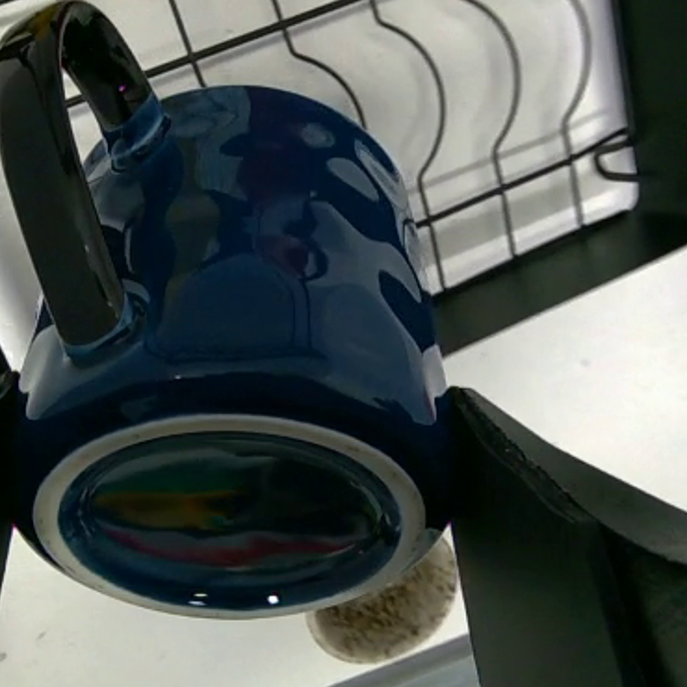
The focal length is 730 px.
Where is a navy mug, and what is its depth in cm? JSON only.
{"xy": [233, 455], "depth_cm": 11.1}
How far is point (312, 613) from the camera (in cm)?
31.8
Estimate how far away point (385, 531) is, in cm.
12.3
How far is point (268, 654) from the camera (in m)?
0.360
